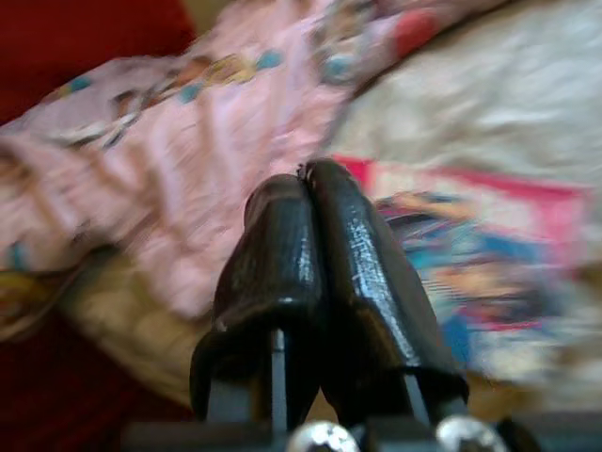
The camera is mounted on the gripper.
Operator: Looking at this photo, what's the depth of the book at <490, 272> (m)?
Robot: The book at <490, 272> sits about 0.246 m away.
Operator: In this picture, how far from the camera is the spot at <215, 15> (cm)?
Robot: About 88.7 cm.
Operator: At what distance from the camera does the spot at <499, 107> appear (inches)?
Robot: The depth is 13.9 in.
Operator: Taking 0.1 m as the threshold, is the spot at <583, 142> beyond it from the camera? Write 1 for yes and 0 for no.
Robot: 1
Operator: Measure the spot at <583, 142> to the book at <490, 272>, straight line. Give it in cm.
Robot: Roughly 15.1 cm in a straight line.
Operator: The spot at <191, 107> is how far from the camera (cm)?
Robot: About 47.0 cm from the camera.
